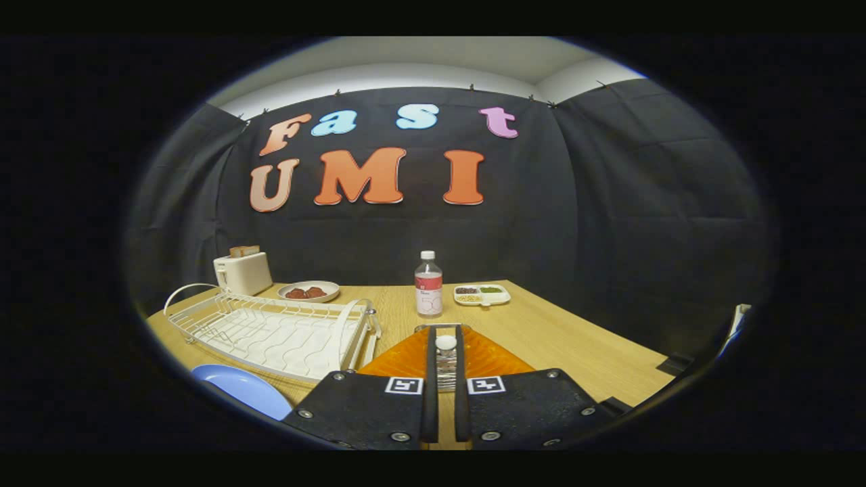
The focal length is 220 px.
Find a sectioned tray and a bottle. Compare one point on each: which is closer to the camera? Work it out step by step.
Sectioned tray: at (482, 294), depth ≈ 61.5 cm
Bottle: at (429, 284), depth ≈ 46.2 cm
Comparison: 46.2 < 61.5
Closer: bottle
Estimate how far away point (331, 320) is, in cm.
42.1
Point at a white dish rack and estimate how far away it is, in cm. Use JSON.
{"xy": [270, 331], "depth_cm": 31.9}
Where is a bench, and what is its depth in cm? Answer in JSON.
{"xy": [575, 338], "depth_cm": 34.8}
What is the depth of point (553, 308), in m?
0.53
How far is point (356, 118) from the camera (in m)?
0.70
